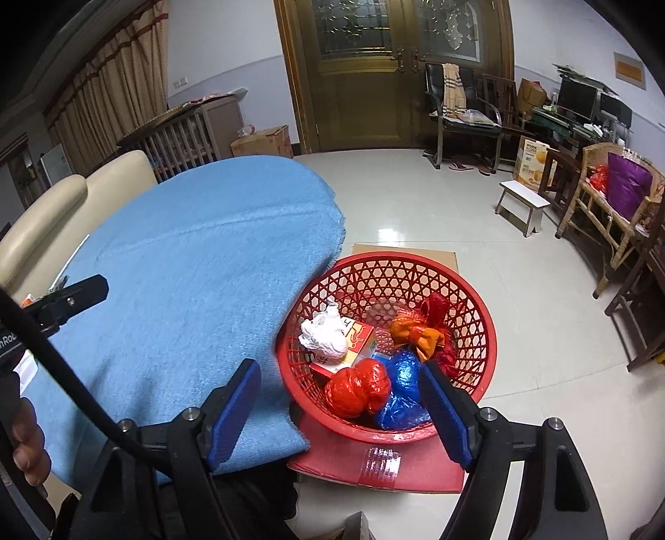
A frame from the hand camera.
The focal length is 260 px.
Prompt: Am I right that point (475, 254) is closer to the camera than point (388, 334), or not? Yes or no?
Response: no

Prompt: Tell me whether point (371, 461) is closer to the camera than point (207, 428). Yes or no?
Response: no

Prompt: Estimate how far from the lens point (409, 459) is.
Response: 273 mm

Prompt: Distance of point (319, 326) from camera < 600 mm? Yes or no?
Response: yes

Prompt: How far back from the lens is point (258, 373)?
Response: 109 mm

